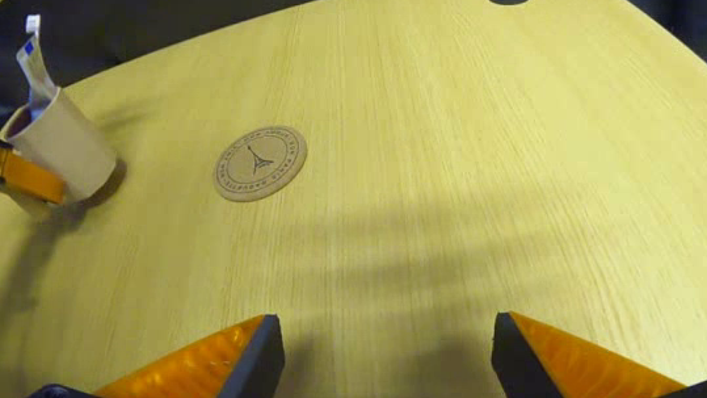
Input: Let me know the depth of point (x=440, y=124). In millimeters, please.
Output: 326 millimeters.
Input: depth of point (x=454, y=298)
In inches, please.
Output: 9.0 inches.
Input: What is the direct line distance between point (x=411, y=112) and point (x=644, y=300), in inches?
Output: 9.6 inches.
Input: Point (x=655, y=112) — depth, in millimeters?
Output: 258 millimeters.
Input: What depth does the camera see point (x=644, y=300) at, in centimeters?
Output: 18.5 centimeters.
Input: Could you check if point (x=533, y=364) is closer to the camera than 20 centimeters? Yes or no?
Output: Yes.
